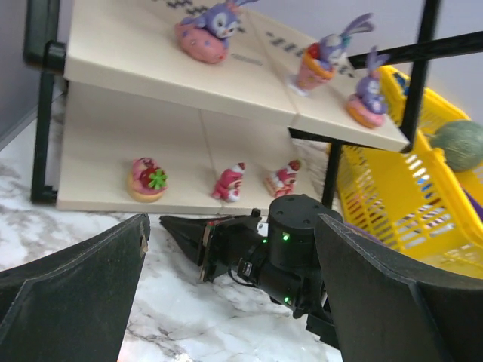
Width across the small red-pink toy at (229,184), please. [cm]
3.7 cm.
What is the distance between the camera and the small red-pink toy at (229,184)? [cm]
45.6 cm.
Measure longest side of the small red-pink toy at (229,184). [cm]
5.3 cm.
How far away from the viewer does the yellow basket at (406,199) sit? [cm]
50.8 cm.
